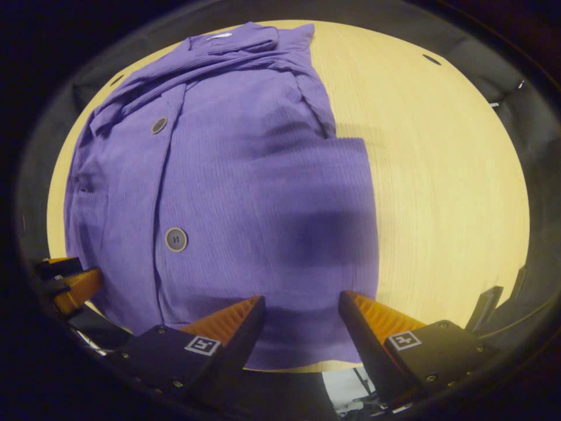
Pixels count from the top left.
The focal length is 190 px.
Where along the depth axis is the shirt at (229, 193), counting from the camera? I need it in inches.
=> The camera sees the shirt at (229, 193) at a depth of 5.4 inches.
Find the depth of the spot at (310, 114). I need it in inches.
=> The spot at (310, 114) is at a depth of 5.3 inches.
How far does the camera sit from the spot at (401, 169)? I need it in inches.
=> Seen from the camera, the spot at (401, 169) lies at a depth of 5.5 inches.
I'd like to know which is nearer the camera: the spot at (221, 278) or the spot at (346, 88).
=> Between the spot at (221, 278) and the spot at (346, 88), the lens is nearest to the spot at (221, 278).
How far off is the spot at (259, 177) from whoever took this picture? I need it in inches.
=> Along the camera's viewing axis, the spot at (259, 177) is 5.3 inches out.
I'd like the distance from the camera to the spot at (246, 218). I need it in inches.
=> The range from the camera to the spot at (246, 218) is 5.2 inches.
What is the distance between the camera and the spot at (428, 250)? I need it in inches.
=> The spot at (428, 250) has a depth from the camera of 5.0 inches.
